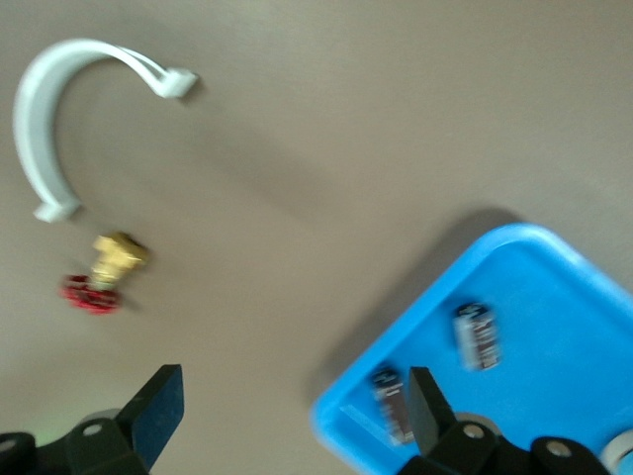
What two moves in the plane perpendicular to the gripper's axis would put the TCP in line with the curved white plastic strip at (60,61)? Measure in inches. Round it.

left 8 / up 8

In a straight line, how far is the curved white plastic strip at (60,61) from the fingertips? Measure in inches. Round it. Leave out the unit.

13

